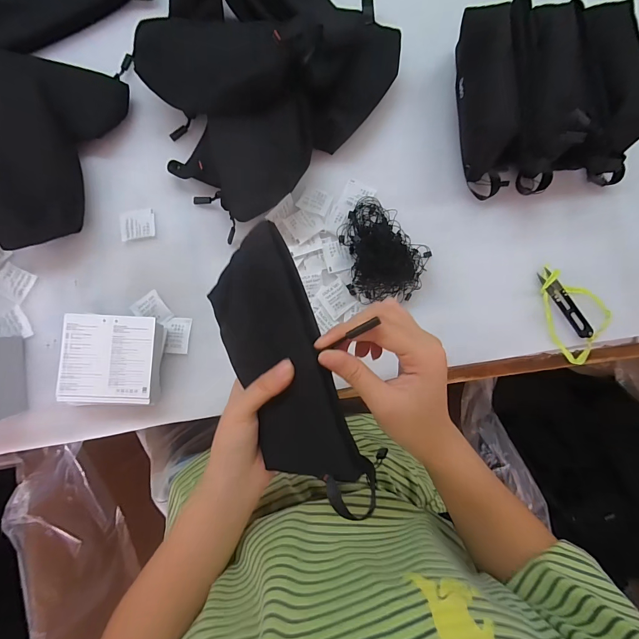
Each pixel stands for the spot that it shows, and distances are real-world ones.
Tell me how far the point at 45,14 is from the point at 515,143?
0.599m

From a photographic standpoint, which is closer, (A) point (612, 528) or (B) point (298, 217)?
(B) point (298, 217)

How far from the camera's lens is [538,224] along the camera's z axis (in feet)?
1.475

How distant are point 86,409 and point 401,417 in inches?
14.70

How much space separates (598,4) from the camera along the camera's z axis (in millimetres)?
400

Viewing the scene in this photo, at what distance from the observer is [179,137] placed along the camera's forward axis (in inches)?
17.31

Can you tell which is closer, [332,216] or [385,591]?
[385,591]

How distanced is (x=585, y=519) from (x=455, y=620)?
0.952 metres

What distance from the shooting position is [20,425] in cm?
40.1

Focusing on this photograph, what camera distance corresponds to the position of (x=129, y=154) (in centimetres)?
42.8

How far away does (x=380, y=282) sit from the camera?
0.409 m

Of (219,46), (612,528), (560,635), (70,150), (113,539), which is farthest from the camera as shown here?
(612,528)

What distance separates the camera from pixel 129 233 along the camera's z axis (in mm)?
418

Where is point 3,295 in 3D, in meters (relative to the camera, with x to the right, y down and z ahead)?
(-0.378, -0.029, 0.408)

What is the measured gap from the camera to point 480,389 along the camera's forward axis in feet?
1.860

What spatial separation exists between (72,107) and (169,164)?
12.3 cm

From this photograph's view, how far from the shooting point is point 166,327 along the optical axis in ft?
1.338

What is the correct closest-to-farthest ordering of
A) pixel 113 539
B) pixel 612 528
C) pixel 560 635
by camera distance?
pixel 560 635 < pixel 113 539 < pixel 612 528

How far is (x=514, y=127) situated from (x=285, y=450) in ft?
1.402

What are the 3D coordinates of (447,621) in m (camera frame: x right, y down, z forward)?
(0.078, 0.182, 0.202)

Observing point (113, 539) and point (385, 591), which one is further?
point (113, 539)

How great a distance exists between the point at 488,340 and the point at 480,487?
0.215 m

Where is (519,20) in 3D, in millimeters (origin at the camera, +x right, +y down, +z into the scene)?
(229, -343, 388)
